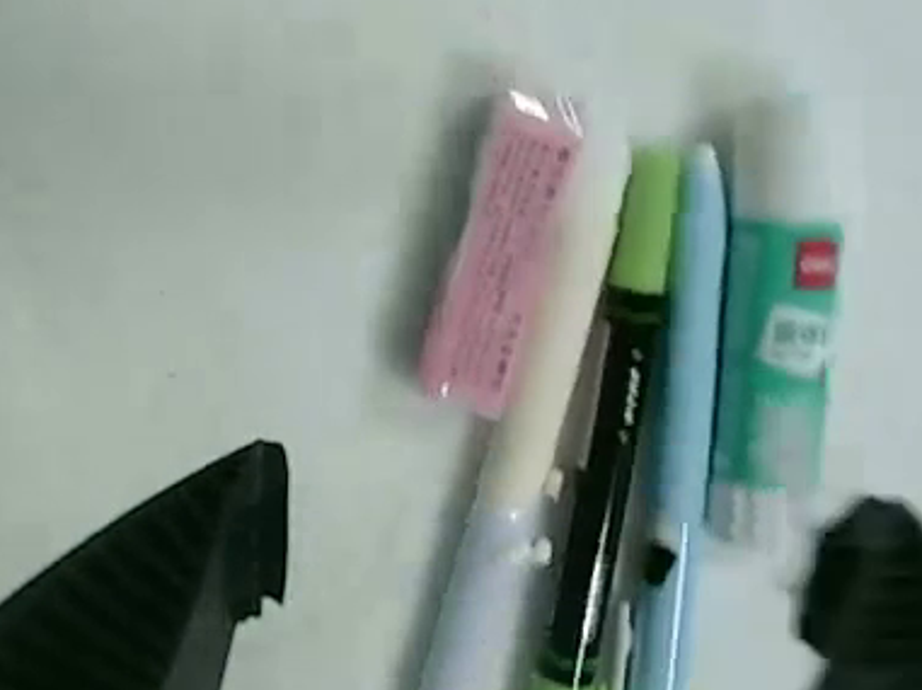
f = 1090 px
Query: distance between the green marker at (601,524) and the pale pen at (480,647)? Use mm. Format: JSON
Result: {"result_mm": 36}
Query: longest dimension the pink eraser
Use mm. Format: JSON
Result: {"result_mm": 61}
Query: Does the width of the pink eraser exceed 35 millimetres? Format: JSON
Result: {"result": false}
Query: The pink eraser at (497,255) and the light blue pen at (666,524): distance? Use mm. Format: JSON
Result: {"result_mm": 66}
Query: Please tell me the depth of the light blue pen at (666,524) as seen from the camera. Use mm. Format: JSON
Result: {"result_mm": 225}
